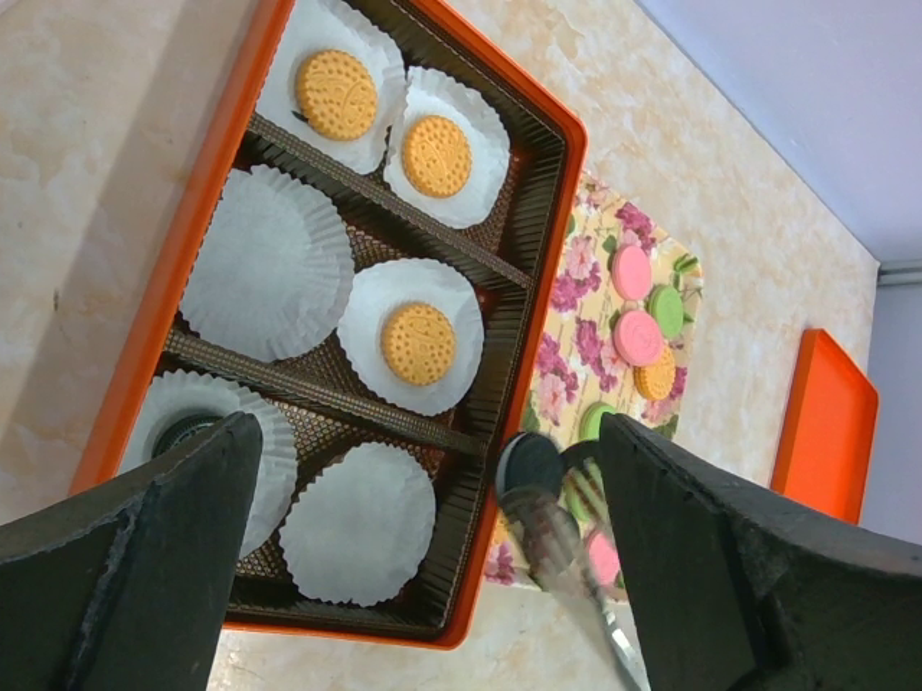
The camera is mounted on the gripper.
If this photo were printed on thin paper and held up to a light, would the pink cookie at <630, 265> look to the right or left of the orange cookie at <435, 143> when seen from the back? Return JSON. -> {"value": "left"}
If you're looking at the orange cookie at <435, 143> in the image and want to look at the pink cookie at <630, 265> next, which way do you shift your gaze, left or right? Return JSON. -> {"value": "right"}
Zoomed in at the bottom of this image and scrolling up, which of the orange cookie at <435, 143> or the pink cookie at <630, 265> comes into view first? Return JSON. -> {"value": "the pink cookie"}
